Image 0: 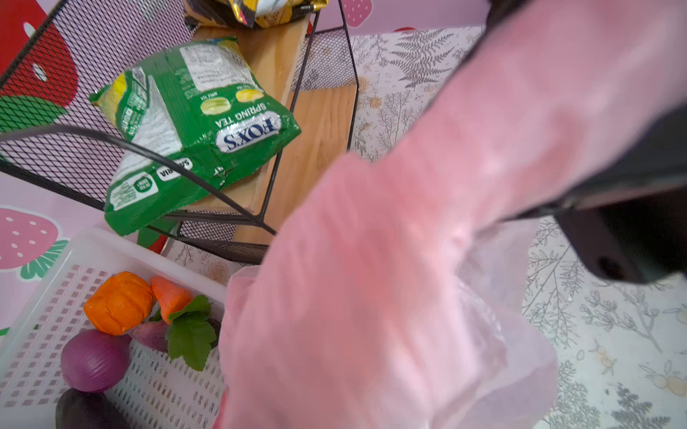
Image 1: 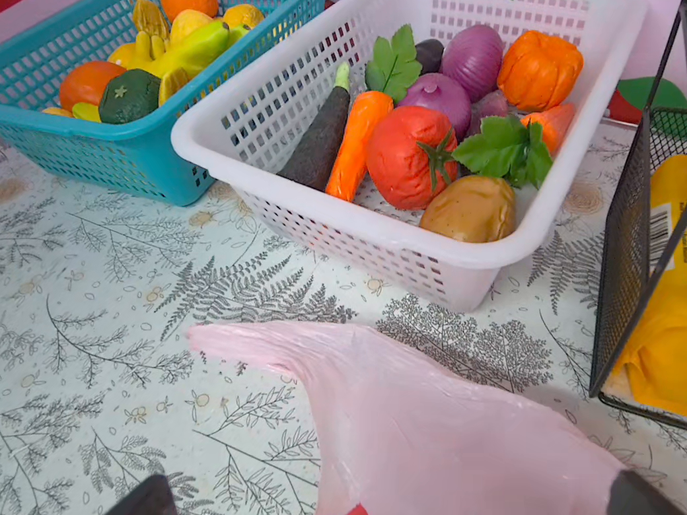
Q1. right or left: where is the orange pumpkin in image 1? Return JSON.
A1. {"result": "right"}

